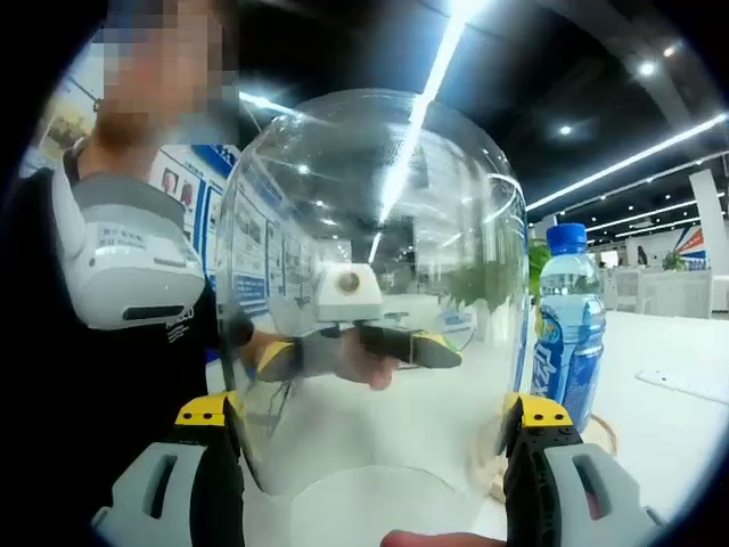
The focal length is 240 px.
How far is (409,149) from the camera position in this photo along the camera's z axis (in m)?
0.080

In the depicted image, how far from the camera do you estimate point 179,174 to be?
123.8 cm

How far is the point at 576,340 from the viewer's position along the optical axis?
0.431 ft

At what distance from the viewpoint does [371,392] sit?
0.223 ft

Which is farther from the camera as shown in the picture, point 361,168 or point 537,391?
point 537,391

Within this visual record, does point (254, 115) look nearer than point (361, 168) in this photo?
No

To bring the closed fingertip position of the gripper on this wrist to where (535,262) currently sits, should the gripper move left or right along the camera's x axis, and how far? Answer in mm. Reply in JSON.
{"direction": "right", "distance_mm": 378}

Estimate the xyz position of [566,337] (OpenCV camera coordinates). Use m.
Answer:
(0.149, 0.044, 0.138)

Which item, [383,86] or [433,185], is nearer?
[433,185]

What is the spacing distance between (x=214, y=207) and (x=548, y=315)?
2425mm

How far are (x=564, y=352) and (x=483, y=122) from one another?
315.9cm

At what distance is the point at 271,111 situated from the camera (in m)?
2.005

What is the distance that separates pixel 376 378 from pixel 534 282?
0.556 m

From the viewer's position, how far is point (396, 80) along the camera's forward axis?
5.779 ft

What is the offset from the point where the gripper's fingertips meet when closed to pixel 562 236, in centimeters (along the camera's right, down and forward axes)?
(14.5, -9.2, 2.5)

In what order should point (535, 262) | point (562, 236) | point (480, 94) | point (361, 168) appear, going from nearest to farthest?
point (361, 168), point (562, 236), point (535, 262), point (480, 94)

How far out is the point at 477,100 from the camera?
1.923 meters

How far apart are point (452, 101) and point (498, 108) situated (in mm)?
558

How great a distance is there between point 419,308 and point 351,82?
2664 mm

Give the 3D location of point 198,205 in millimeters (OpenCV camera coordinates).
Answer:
(-1465, -631, 1559)

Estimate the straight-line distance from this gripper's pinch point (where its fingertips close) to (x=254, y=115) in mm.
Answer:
2988

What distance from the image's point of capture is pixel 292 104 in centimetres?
204.7

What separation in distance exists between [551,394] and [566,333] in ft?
0.185

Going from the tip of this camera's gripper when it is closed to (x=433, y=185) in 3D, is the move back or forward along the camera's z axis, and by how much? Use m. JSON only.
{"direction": "back", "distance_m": 0.048}

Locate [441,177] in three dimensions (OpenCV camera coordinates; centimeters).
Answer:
(2.5, -3.8, 8.0)

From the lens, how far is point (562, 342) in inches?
5.54

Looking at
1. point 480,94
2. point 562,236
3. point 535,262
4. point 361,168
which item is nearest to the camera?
point 361,168
